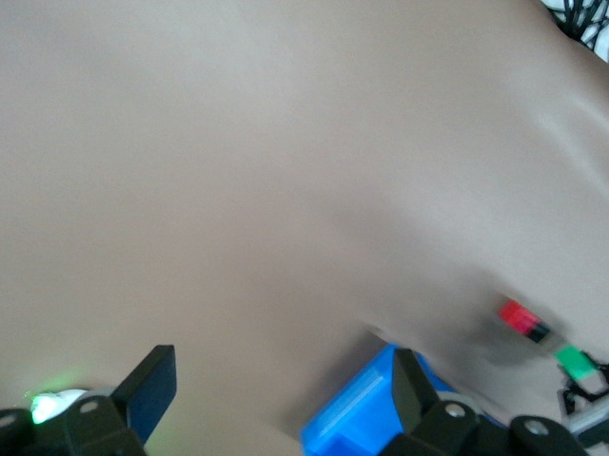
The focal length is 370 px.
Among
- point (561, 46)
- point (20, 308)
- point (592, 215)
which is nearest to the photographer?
point (561, 46)

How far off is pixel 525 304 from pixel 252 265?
0.452m

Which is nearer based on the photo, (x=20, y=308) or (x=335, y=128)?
(x=335, y=128)

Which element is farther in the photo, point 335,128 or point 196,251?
point 196,251

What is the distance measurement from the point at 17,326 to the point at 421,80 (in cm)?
75.7

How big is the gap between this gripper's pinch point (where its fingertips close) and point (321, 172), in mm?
412

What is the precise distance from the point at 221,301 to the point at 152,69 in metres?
0.361

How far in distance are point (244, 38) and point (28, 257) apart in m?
0.483

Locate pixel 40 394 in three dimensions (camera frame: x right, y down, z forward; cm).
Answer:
(-47.9, 29.2, 65.6)

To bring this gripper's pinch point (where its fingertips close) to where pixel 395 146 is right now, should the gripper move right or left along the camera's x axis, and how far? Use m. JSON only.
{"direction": "right", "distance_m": 0.138}

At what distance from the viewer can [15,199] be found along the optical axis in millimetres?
562

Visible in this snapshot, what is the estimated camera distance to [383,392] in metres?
0.632

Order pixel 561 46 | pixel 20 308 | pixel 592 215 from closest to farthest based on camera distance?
pixel 561 46 < pixel 592 215 < pixel 20 308

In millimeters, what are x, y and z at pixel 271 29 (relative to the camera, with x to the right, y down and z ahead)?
(-48, -273, 494)

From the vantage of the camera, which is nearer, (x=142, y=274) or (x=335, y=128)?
(x=335, y=128)

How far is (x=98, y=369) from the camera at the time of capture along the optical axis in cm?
64.2

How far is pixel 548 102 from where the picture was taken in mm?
518

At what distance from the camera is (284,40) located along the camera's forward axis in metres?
0.498

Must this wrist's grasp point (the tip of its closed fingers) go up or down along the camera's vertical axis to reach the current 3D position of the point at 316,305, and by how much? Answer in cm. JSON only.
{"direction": "down", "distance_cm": 5.8}

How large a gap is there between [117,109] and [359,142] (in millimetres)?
351

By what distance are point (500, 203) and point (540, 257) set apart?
0.382 feet

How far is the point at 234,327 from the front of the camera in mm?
616

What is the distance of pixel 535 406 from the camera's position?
65.6 cm

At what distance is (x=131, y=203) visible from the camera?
1.843 ft

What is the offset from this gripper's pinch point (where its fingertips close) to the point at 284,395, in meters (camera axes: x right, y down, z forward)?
(-0.029, 0.229, 0.488)

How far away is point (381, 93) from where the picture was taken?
516 millimetres

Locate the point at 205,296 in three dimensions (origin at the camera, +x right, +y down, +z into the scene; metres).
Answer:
(-0.167, 0.106, 0.602)
